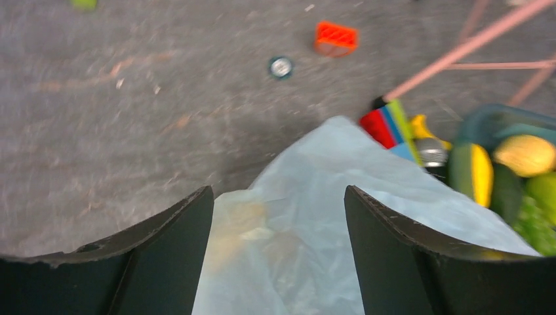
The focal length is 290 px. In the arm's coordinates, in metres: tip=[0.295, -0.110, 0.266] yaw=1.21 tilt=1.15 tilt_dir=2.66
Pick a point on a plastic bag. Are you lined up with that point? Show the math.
Plastic bag: pixel (278, 266)
Where the gripper would land if lowered vertically: (242, 213)
Error right in the picture ≈ 0.031 m
Error up in the picture ≈ -0.050 m
Picture right, in the arm's axes = (cos(yaw), sin(yaw)) = (cos(1.21), sin(1.21)) = (0.353, 0.936)
Picture up, in the arm's axes = (-sin(yaw), cos(yaw)) = (-0.936, 0.353)
Move = error right × picture right + error up × picture up = 0.031 × (0.353, 0.936) + (-0.050) × (-0.936, 0.353) = (0.058, 0.011) m
New position = tip + move = (0.295, -0.110) + (0.058, 0.011) = (0.353, -0.099) m
Distance to move = √(0.058² + 0.011²) = 0.059 m
Lined up (within 0.02 m)? 0.059 ≥ 0.02, so no
